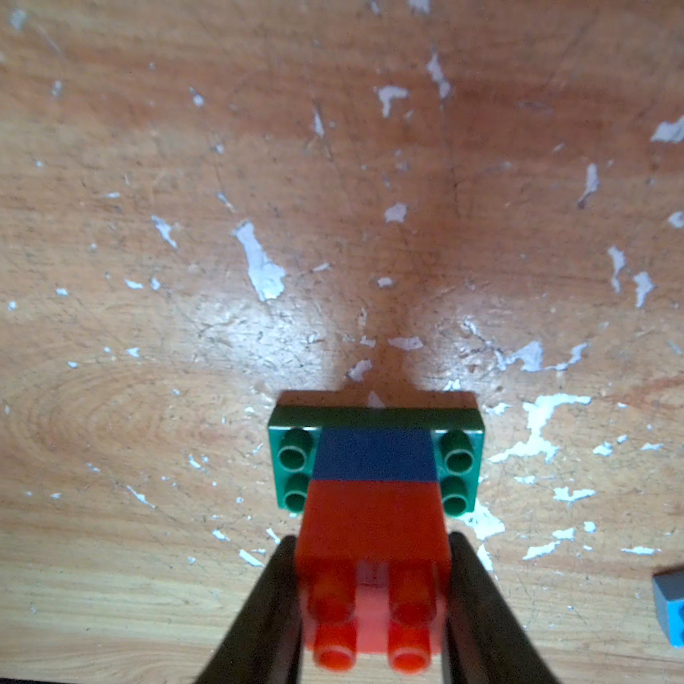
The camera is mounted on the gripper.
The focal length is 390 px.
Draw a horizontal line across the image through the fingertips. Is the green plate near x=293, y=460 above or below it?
above
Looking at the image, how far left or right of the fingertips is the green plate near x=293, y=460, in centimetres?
2.4 centimetres to the left
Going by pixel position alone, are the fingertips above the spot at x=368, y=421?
no
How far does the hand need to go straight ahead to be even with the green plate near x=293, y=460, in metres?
around 0.024 metres
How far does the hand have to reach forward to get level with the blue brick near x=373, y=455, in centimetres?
around 1.5 centimetres
